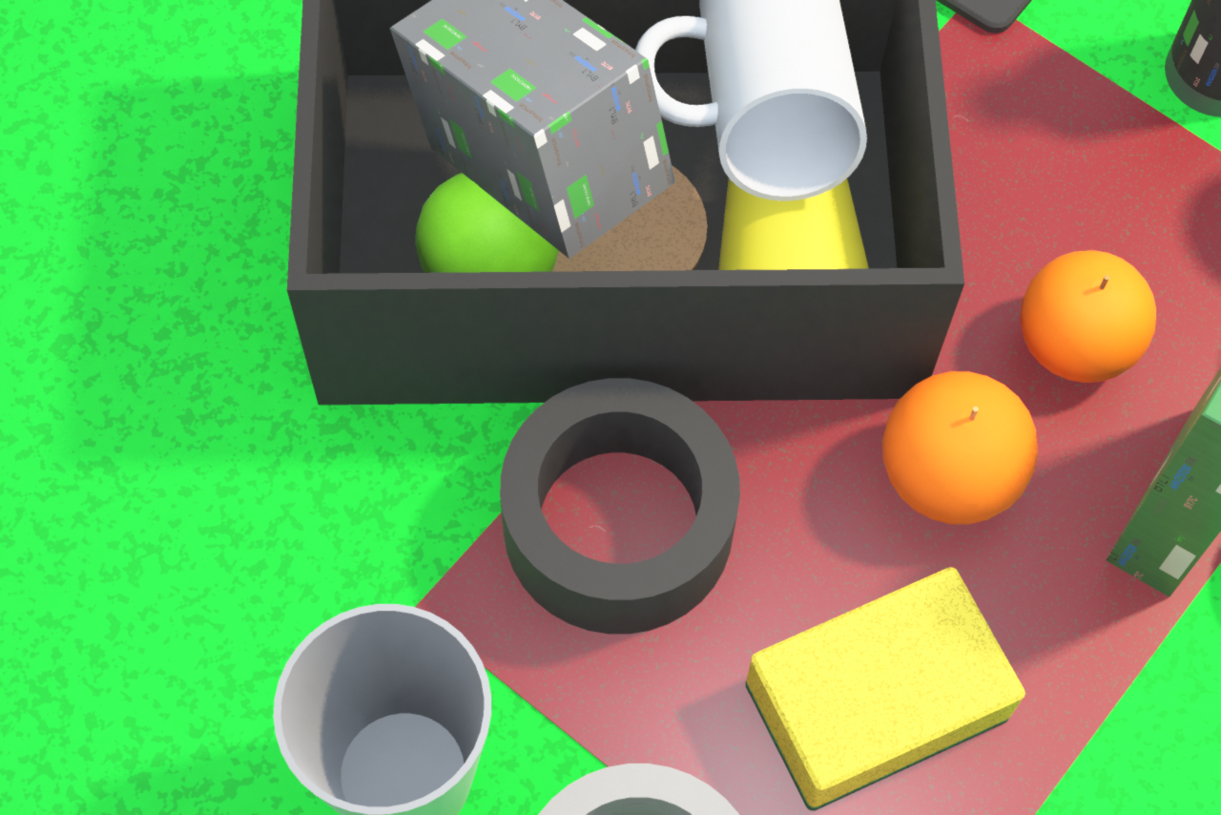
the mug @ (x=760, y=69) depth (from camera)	93.1 centimetres
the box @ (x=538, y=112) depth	89.3 centimetres
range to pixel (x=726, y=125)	93.2 centimetres
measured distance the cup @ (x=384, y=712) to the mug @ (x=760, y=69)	34.0 centimetres
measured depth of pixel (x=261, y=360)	102.5 centimetres
